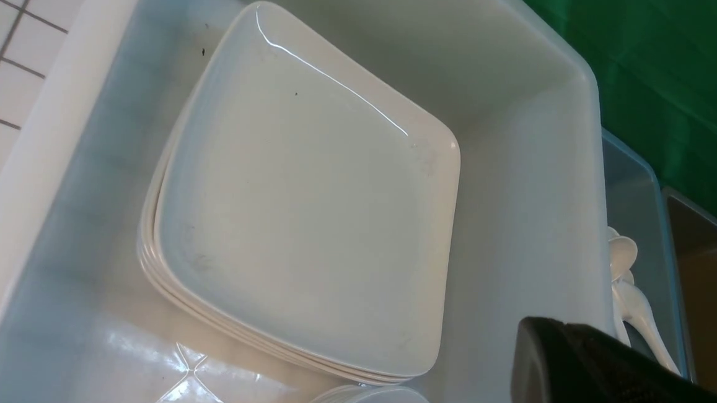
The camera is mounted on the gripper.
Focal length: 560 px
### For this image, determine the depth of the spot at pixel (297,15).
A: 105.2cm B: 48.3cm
B

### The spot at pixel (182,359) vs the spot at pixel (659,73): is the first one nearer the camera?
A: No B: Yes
B

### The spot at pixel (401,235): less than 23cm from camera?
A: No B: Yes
A

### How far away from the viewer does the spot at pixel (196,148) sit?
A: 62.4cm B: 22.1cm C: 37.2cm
C

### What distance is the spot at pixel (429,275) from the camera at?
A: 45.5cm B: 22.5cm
A

